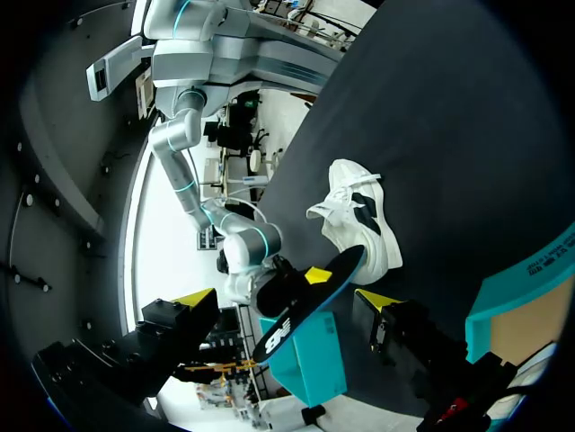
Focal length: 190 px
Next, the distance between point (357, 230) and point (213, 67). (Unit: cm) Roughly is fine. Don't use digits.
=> Sixty-nine centimetres
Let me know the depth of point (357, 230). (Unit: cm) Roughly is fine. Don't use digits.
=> Thirty-two centimetres
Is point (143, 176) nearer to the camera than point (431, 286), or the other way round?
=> Point (431, 286)
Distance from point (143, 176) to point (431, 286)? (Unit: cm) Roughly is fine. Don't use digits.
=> Four hundred six centimetres
